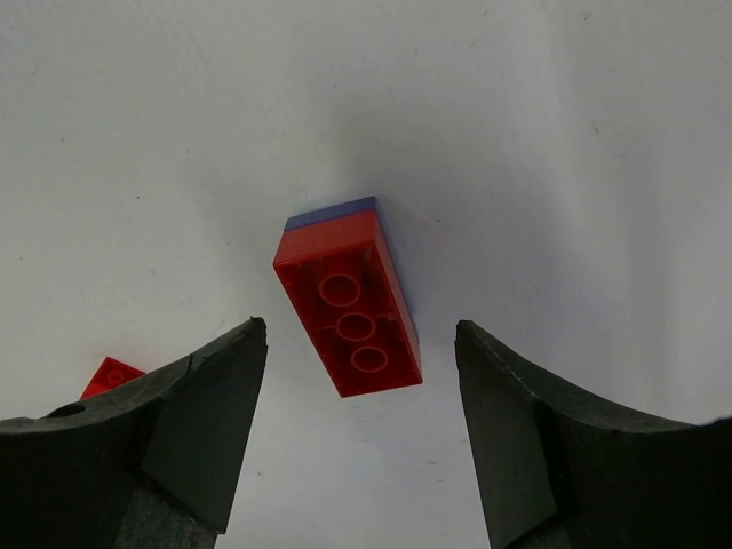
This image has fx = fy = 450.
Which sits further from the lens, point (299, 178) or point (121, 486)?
point (299, 178)

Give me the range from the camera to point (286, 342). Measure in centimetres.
19.6

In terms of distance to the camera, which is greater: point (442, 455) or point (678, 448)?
point (442, 455)

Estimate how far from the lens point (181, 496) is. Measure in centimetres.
8.6

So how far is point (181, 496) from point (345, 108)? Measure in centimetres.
11.0

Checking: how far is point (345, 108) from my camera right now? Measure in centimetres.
13.6

